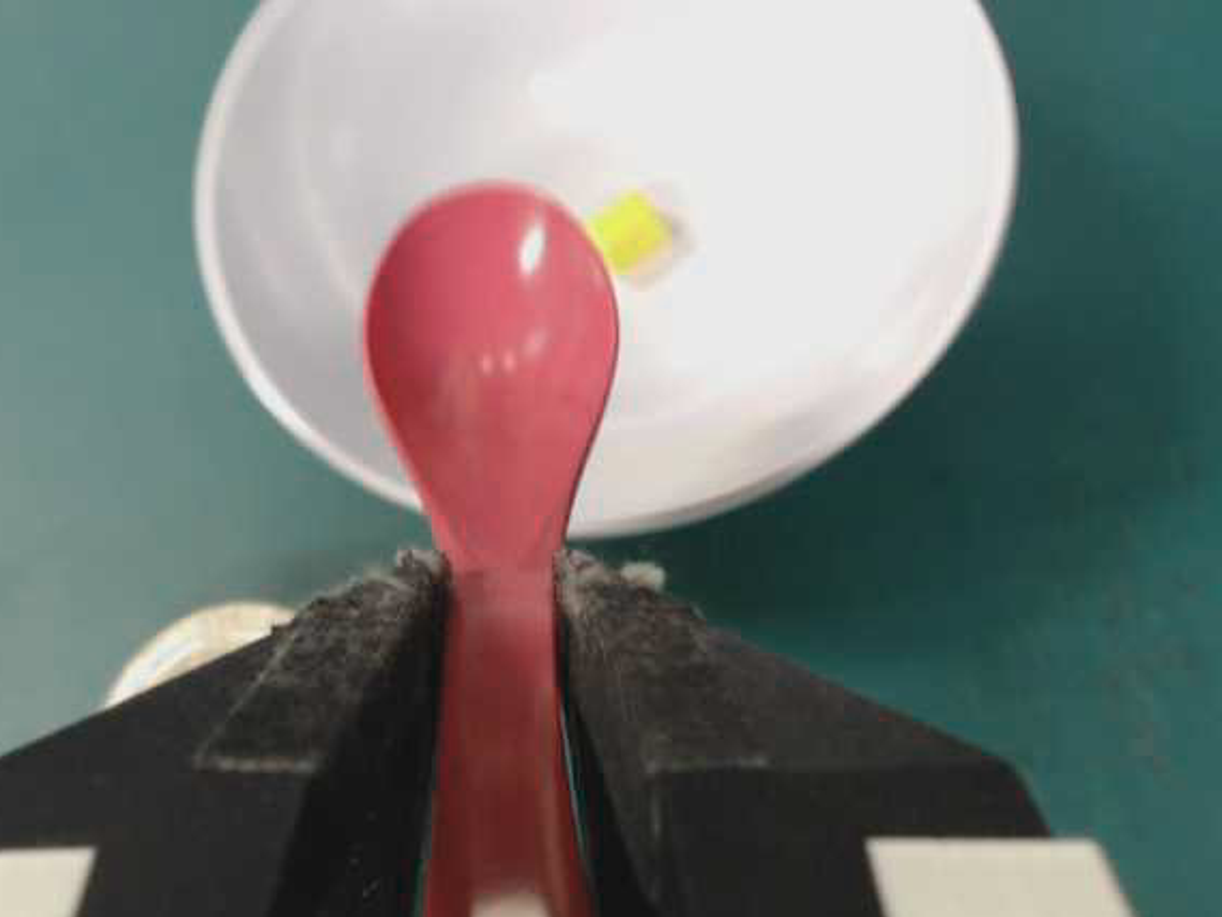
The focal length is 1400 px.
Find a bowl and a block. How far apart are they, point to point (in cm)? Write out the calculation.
Bowl: at (817, 258), depth ≈ 29.8 cm
Block: at (634, 230), depth ≈ 30.8 cm
Offset across the image ≈ 3.9 cm
Depth offset = 30.8 - 29.8 = 1.0 cm
Total distance = √(offset across the image² + depth offset²) = √(3.9² + 1.0²) = 4.0 cm
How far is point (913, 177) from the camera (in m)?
0.279
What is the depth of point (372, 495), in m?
0.324
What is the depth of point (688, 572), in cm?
30.5
